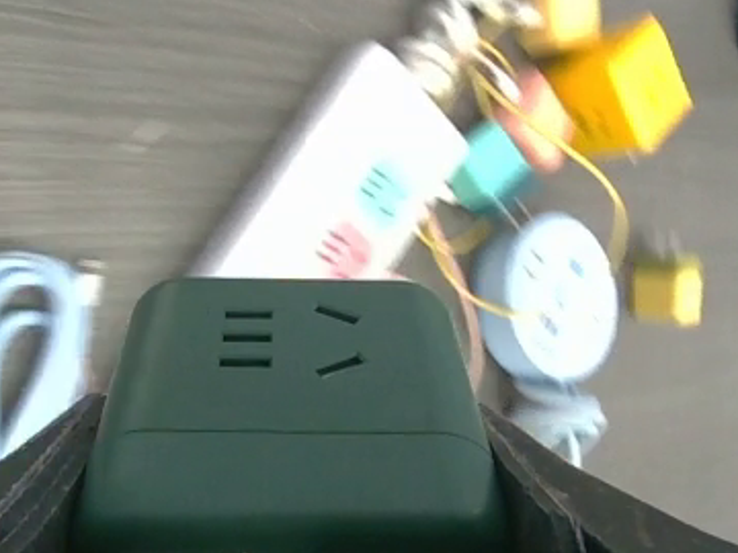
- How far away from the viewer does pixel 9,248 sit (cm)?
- Around 33.9 cm.
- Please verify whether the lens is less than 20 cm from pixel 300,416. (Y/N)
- Y
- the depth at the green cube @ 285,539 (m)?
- 0.092 m.
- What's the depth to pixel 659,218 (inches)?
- 24.3 in or so.
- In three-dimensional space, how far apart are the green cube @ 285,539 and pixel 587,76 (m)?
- Just about 0.454 m.
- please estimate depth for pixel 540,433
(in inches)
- 19.7 in from the camera.
